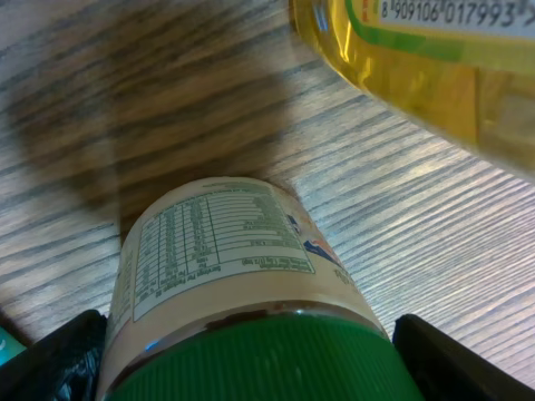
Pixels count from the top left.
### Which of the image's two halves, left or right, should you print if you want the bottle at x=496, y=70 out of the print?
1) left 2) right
1) left

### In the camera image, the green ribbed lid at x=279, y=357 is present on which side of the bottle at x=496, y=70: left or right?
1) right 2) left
2) left

